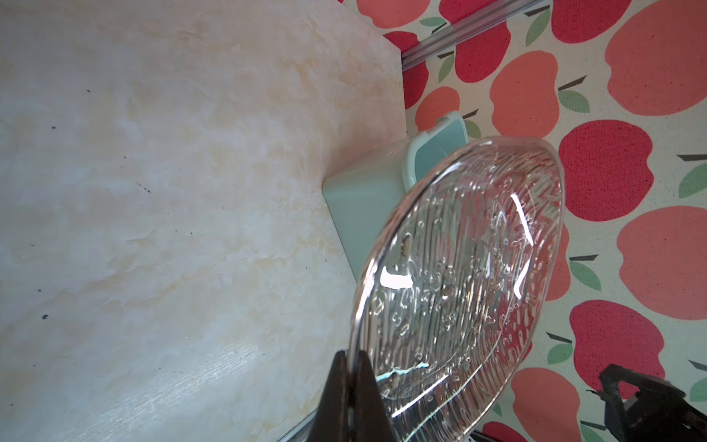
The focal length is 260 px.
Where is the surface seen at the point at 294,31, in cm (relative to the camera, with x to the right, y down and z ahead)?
(-10.1, -30.2, 42.9)

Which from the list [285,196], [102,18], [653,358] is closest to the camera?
[102,18]

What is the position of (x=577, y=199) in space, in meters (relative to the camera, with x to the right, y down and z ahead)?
(0.473, -0.044, 0.543)

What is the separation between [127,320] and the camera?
0.837 ft

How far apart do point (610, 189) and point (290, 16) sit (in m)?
0.674

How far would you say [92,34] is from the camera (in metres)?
0.243

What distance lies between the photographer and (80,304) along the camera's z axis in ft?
0.757

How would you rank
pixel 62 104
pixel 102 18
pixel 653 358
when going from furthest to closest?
pixel 653 358
pixel 102 18
pixel 62 104

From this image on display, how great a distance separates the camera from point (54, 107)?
223mm

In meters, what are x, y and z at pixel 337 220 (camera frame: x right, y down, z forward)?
(-0.029, -0.001, 0.459)

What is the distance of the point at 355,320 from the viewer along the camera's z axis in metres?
0.089

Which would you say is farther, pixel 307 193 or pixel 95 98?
pixel 307 193

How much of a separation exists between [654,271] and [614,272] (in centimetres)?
5.2

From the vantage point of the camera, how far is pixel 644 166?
0.478 meters

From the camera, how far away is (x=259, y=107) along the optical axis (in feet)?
1.224

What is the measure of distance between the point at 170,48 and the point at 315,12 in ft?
0.932

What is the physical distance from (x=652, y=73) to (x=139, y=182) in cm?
81.6

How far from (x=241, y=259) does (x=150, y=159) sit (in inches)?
5.86

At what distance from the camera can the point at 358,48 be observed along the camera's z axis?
561mm

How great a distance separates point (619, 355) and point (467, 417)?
1.918 feet

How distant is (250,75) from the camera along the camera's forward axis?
36.6cm

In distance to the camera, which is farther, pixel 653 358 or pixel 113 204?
pixel 653 358

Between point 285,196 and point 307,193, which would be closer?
point 285,196
